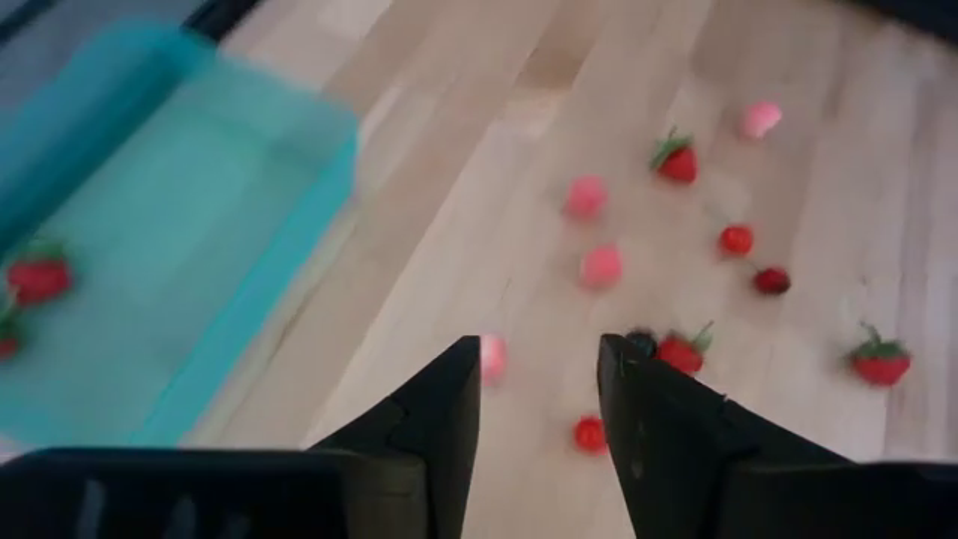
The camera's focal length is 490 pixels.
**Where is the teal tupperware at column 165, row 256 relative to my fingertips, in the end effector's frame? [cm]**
23.3 centimetres to the left, then 4.7 centimetres down, then 22.3 centimetres forward

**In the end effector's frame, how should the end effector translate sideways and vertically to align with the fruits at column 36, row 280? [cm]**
28.7 centimetres to the left, then 4.9 centimetres down

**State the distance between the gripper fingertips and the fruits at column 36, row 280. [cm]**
around 34.3 centimetres

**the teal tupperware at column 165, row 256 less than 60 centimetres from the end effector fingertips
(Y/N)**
Y

